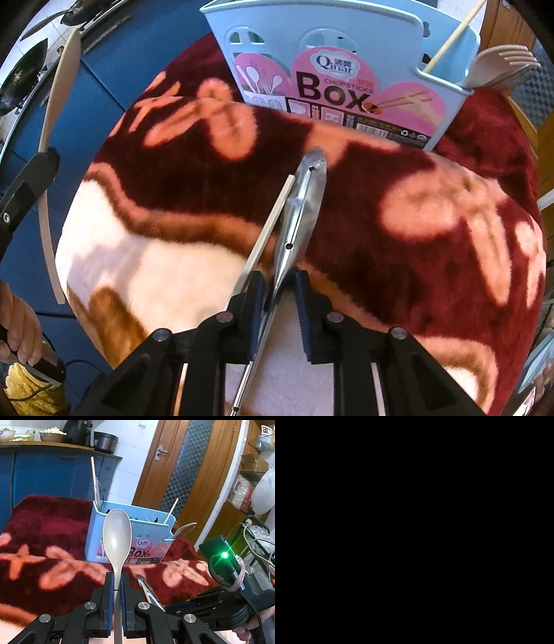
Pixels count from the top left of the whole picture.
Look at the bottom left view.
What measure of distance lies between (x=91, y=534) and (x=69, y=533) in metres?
0.10

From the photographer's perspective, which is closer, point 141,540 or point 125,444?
point 141,540

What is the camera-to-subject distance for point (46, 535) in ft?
0.94

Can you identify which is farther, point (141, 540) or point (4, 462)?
point (4, 462)

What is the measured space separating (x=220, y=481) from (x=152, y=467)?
753mm

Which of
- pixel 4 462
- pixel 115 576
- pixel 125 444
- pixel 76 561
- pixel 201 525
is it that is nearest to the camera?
pixel 115 576

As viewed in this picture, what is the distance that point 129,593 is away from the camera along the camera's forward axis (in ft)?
0.30

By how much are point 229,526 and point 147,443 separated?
112.8cm

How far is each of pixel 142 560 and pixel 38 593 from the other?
8.67 inches

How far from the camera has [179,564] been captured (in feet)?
1.20

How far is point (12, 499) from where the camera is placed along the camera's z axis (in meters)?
0.45

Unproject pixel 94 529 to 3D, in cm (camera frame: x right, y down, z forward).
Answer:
(-7.4, -0.4, 24.8)

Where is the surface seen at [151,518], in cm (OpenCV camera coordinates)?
(3.4, -3.2, 34.6)

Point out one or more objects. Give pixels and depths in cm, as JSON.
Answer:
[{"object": "beige spoon", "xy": [116, 534], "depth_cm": 13.9}, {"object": "wooden door", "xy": [188, 456], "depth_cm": 133.4}]

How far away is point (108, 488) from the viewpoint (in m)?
1.58

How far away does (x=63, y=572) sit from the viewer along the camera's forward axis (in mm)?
219

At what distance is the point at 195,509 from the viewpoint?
60.18 inches

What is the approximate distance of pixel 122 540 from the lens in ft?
0.45
